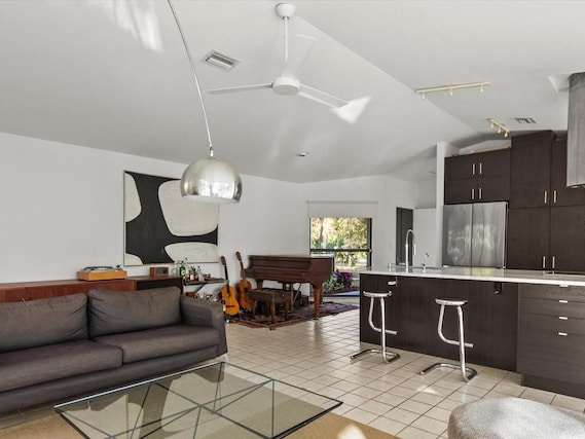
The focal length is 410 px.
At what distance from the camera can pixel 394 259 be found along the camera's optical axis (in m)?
8.77

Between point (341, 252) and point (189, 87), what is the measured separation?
572 cm

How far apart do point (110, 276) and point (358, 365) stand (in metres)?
3.10

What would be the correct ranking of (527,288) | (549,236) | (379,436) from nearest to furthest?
(379,436), (527,288), (549,236)

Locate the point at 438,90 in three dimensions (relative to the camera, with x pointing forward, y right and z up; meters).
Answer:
(4.51, 1.62, 1.43)

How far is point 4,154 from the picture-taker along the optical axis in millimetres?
4509

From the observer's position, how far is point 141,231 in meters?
5.76

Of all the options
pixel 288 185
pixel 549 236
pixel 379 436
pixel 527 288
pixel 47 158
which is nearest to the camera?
pixel 379 436

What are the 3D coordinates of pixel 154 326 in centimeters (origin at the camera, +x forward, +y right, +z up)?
(413, -139, -108)

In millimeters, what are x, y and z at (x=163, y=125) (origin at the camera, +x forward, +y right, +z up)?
(4972, -1561, 1137)

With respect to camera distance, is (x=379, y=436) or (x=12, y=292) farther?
(x=12, y=292)

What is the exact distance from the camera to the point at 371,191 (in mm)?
8407

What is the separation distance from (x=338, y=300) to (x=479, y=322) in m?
4.47

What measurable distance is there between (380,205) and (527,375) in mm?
4975

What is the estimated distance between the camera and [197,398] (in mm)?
2633

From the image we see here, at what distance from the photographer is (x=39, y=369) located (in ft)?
9.60

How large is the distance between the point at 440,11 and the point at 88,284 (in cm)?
447

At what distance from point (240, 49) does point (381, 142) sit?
3504mm

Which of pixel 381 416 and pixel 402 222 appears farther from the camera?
pixel 402 222

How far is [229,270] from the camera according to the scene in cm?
707

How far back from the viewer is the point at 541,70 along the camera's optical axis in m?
3.72

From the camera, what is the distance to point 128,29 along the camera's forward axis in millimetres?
3295

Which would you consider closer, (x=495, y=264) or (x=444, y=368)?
(x=444, y=368)
